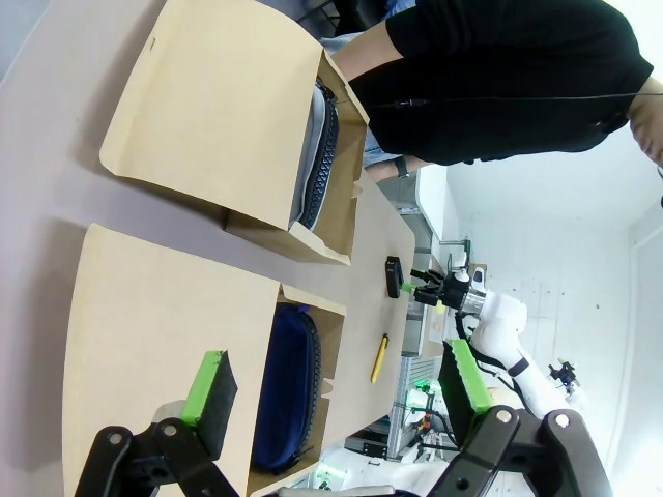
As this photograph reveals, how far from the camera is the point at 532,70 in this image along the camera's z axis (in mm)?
533

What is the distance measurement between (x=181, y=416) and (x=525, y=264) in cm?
393.2

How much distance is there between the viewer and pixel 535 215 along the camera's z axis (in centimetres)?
346.9

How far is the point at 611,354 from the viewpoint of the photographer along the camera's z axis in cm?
291.9

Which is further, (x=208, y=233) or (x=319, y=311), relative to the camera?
(x=319, y=311)

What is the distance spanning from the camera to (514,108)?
1.976 feet

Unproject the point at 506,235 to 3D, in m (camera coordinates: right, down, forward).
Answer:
(1.806, -0.192, 3.601)

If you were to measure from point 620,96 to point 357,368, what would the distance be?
794 mm

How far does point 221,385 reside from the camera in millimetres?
120

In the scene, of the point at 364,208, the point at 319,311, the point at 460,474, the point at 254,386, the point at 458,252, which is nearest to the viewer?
the point at 460,474

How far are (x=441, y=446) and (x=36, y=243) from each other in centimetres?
292.8

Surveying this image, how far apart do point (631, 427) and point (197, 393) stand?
402.7 cm

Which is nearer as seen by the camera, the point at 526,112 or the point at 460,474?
the point at 460,474

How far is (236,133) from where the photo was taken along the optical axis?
33.1 centimetres

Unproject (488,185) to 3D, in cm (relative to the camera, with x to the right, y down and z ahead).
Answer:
(145.5, -63.2, 323.9)

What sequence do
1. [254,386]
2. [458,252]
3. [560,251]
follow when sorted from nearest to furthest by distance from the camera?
[254,386] < [458,252] < [560,251]

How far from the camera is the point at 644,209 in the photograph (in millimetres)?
2769

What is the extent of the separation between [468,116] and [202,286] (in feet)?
1.954

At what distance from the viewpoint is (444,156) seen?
2.560 feet

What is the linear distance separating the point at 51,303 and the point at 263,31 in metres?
0.334

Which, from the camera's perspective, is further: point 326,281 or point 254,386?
point 326,281

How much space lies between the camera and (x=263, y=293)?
0.357 metres

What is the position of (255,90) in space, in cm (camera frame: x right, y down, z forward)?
(-7.5, -16.2, 34.4)
